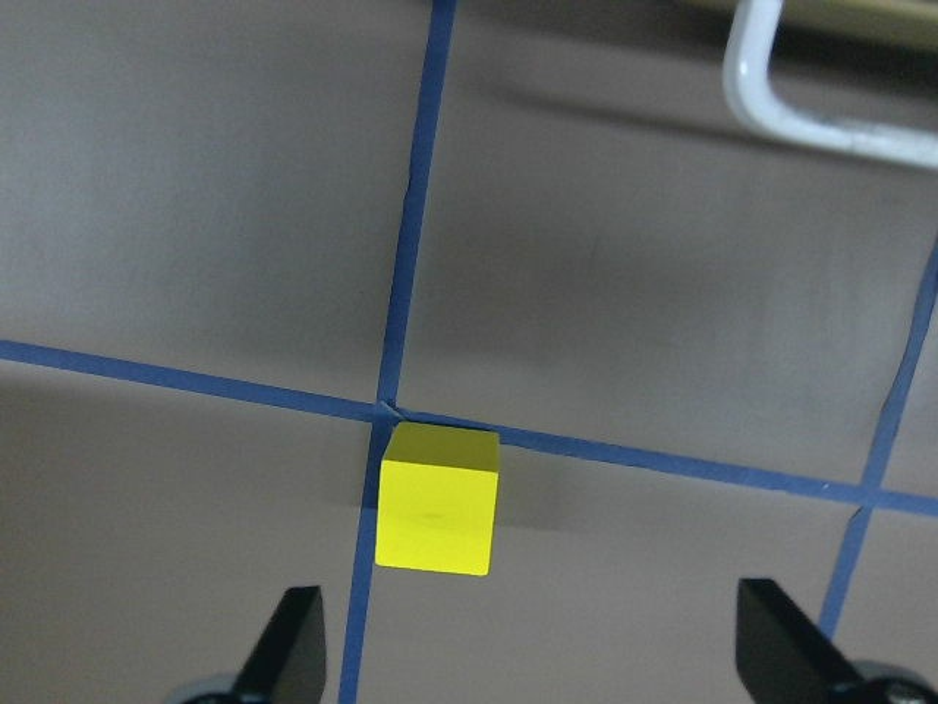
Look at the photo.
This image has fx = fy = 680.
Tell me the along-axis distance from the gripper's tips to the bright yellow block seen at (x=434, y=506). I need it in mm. ~132 millimeters
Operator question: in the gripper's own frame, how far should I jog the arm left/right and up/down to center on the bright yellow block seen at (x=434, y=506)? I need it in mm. left 29 millimeters, down 23 millimeters
